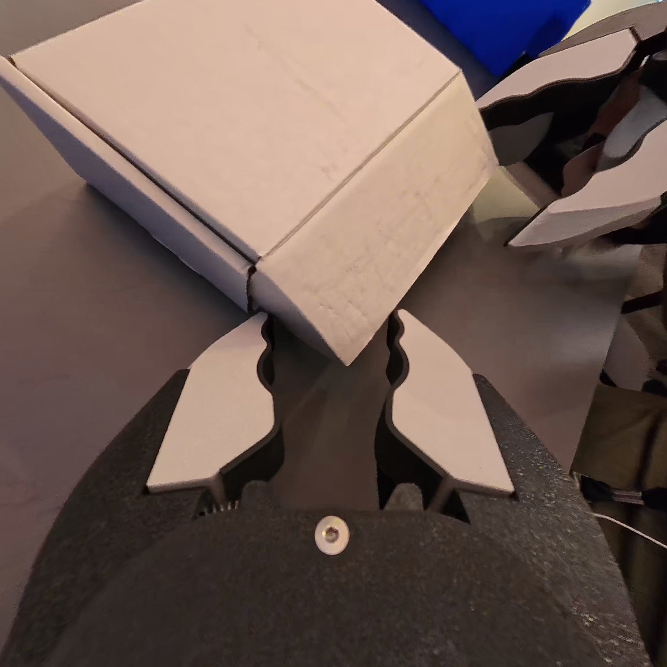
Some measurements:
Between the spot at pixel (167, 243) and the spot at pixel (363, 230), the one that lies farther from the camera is the spot at pixel (167, 243).
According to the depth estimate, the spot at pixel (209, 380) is 9 centimetres from the camera.
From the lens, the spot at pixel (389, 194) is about 12 centimetres away.
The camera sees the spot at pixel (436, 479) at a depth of 6 centimetres.
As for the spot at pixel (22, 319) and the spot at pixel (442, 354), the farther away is the spot at pixel (22, 319).
